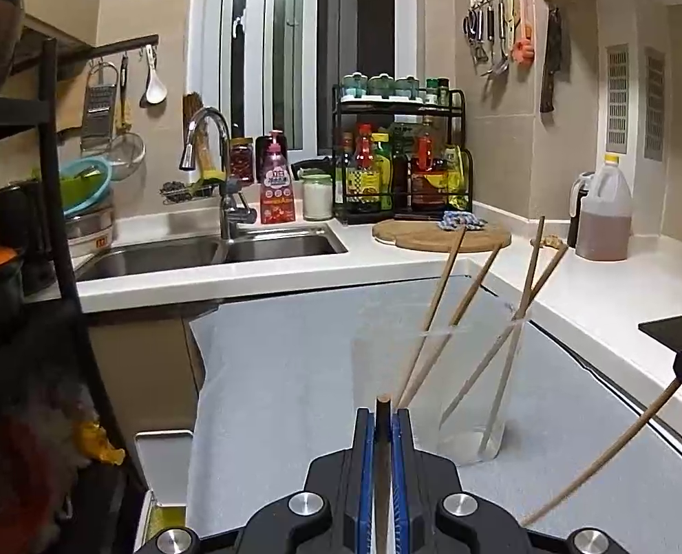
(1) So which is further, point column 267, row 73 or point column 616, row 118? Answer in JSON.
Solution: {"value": "point column 267, row 73"}
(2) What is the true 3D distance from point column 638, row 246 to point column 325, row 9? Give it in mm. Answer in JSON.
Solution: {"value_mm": 1224}
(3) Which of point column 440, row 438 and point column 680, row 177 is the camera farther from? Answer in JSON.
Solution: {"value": "point column 680, row 177"}
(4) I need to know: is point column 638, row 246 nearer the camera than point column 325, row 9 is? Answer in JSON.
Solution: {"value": true}
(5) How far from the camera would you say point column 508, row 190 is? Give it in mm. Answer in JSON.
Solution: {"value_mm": 1057}
